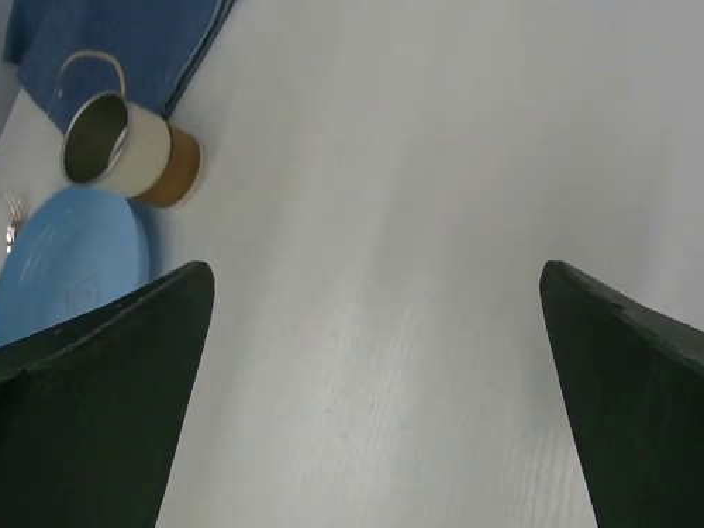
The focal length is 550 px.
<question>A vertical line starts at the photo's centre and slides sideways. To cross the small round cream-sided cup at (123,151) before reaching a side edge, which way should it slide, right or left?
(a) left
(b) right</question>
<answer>(a)</answer>
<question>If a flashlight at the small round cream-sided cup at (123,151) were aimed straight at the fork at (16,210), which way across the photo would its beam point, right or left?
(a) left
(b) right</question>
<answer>(a)</answer>
